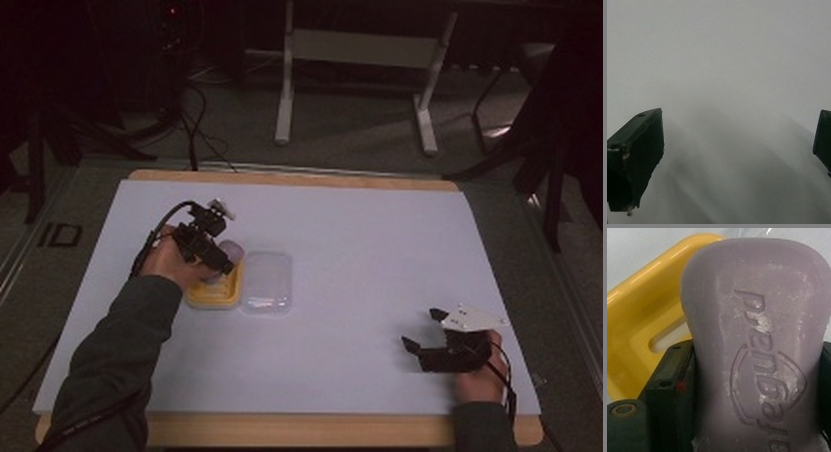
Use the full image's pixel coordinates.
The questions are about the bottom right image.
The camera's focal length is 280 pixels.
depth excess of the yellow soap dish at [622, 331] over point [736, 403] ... 76 mm.
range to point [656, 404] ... 72 mm.
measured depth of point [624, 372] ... 146 mm.
